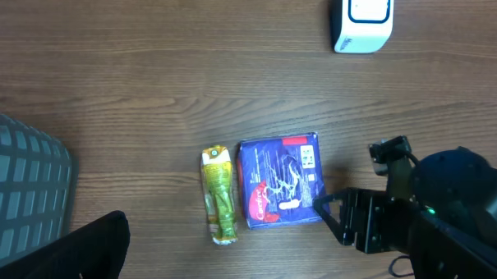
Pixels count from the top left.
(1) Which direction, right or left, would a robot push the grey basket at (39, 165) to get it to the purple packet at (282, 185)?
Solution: right
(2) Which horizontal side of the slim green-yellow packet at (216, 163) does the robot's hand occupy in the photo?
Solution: right
